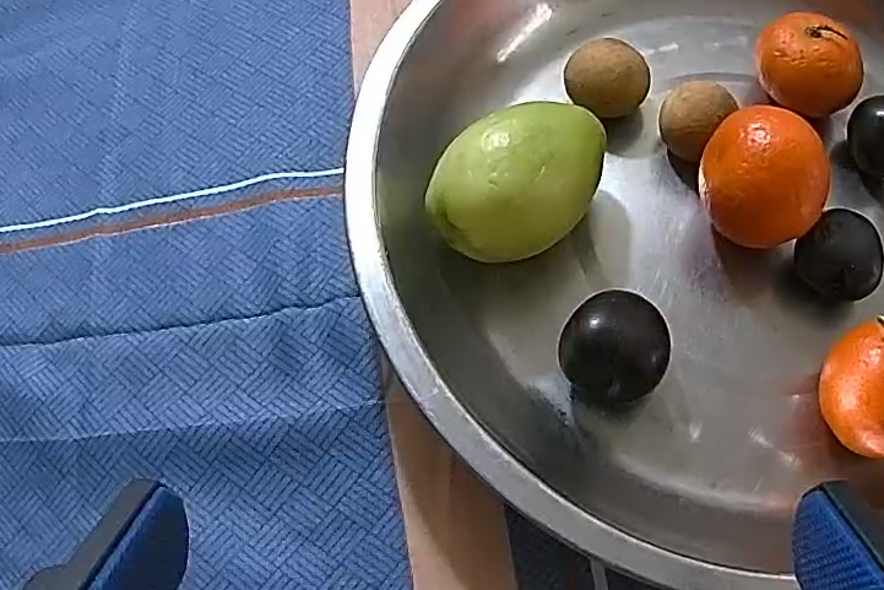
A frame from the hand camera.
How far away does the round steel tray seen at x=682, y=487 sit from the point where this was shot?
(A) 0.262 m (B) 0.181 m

B

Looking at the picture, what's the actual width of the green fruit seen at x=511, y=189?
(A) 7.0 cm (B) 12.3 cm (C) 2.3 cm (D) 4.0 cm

D

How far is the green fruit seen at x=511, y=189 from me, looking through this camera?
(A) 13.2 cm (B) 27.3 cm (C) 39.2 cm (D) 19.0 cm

D

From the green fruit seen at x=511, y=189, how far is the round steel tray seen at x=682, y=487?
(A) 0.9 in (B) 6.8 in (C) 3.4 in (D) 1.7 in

C

